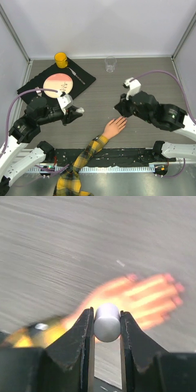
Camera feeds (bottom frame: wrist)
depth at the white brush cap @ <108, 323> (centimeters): 12.4
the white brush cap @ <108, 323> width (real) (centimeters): 1.3
